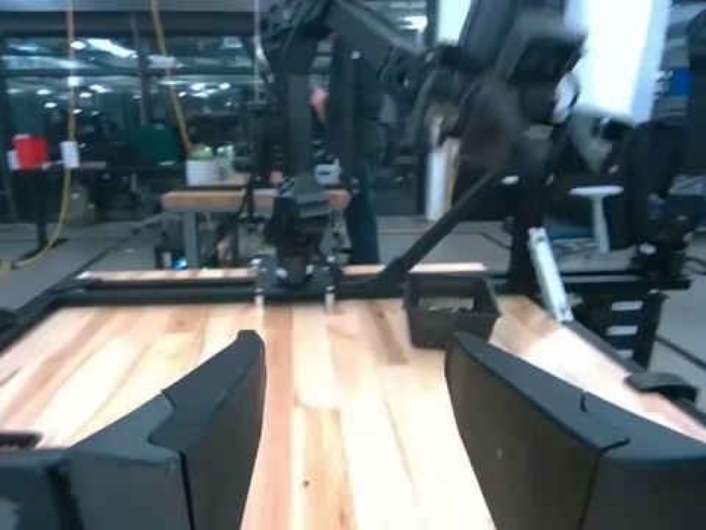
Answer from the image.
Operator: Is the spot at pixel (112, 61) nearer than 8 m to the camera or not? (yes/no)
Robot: Yes
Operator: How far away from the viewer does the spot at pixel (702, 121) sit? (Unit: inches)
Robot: Depth: 28 in.
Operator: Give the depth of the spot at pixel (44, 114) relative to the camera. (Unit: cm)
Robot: That's 383 cm.
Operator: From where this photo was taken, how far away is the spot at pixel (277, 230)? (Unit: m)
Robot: About 0.72 m.
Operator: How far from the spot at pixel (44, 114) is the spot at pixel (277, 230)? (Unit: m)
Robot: Roughly 4.16 m in a straight line.
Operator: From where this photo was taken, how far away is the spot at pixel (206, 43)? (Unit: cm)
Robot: I'd say 392 cm.
